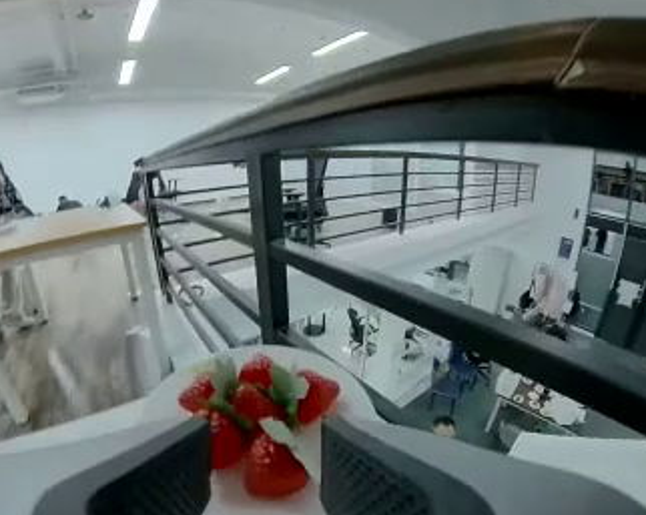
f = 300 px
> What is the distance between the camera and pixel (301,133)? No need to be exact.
Approximately 0.4 metres.
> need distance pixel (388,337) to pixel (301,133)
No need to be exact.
I get 3.7 metres.
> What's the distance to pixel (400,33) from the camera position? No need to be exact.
That's 2.6 metres.
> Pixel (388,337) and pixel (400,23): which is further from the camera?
Probably pixel (388,337).
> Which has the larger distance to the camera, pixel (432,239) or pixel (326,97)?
Pixel (432,239), it's more distant.
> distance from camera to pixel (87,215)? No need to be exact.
Estimated at 1.3 metres.
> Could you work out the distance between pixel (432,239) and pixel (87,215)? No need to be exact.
I'd say 3.3 metres.
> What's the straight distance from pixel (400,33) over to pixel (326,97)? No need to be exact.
Approximately 3.1 metres.
